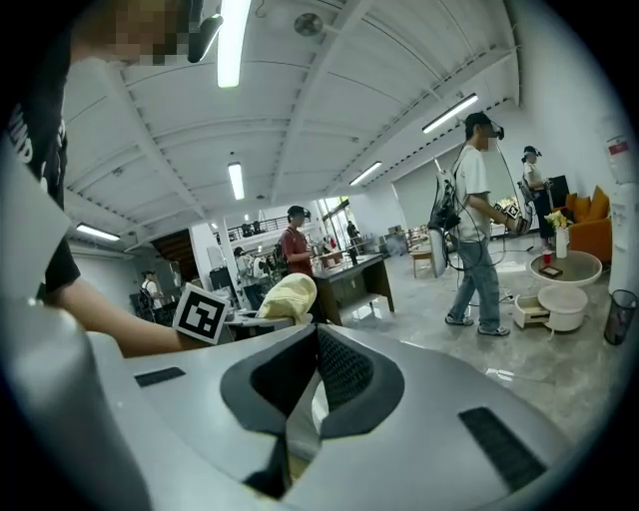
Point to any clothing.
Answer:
<287, 297>
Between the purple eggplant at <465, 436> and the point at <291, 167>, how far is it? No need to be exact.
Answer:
No purple eggplant in view, so I can't say.
